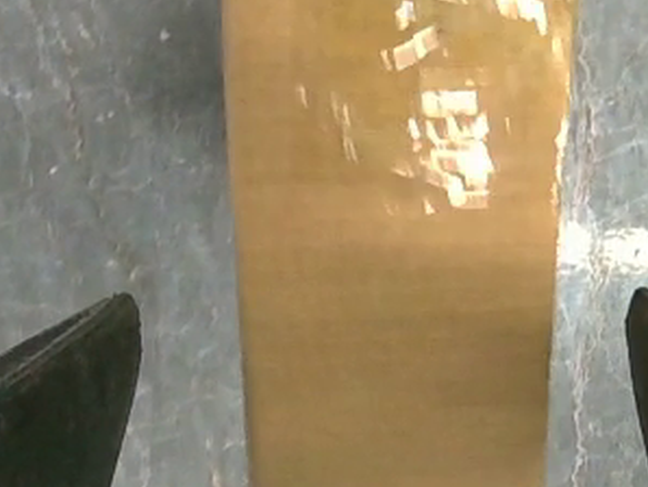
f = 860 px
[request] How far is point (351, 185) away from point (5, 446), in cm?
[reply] About 5.7 cm, straight-line.
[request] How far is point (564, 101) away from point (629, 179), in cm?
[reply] About 20.5 cm, straight-line.
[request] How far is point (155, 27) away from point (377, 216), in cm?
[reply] About 19.6 cm, straight-line.
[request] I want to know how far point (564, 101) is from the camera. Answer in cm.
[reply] 12.6 cm.
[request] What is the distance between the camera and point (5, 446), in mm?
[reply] I'd estimate 103 mm.
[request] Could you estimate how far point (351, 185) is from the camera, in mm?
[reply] Its depth is about 127 mm.
